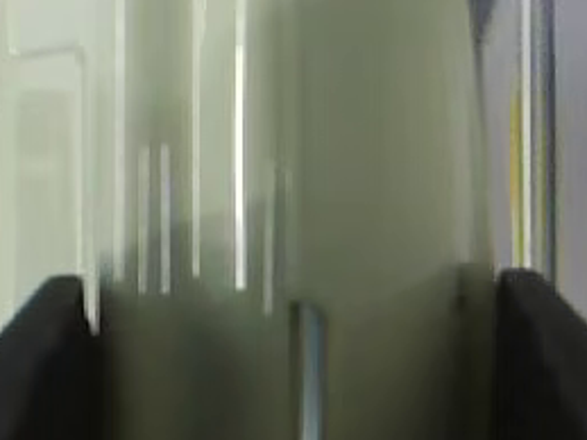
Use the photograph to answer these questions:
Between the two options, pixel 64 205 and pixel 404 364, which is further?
pixel 64 205

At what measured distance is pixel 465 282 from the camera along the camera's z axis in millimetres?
108

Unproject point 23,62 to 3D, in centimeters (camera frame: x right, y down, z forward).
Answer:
(-3.6, -2.1, 14.6)

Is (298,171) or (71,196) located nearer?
(298,171)

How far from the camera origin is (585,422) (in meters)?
0.088

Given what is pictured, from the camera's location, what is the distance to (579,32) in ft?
1.332

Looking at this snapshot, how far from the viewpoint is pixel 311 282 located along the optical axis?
0.100 metres

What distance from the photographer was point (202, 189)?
0.103 metres

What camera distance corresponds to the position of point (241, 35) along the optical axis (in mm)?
98

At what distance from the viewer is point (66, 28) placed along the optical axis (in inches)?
5.21

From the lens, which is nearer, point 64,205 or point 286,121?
point 286,121

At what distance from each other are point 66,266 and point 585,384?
6.8cm

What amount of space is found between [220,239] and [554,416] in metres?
0.033

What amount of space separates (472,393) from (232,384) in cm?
2.4

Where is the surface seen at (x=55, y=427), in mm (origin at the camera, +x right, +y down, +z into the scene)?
(-20, 17, 96)

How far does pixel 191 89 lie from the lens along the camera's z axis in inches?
4.09

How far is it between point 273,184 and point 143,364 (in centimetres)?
2.3

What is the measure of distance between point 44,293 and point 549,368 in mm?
48

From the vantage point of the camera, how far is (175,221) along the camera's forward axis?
105 mm

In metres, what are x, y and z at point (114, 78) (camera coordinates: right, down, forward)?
(-0.018, -0.014, 0.109)

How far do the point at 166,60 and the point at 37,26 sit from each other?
0.043m
